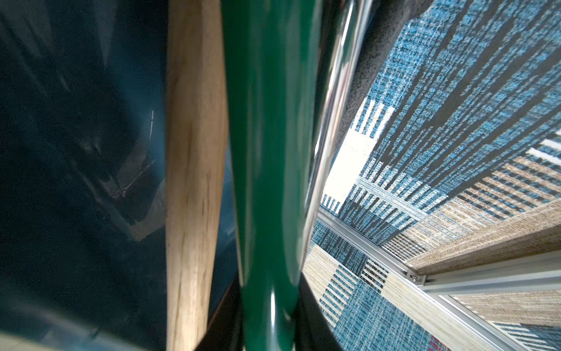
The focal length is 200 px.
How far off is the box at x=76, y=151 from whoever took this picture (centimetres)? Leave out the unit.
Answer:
9.5
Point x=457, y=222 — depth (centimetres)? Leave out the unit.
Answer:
35.4
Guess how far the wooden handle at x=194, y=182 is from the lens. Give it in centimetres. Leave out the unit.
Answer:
8.7
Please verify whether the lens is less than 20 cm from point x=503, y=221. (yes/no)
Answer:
No
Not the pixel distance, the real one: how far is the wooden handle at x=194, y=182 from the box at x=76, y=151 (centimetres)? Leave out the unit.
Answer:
6.3
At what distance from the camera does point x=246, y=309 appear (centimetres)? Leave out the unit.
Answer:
7.0
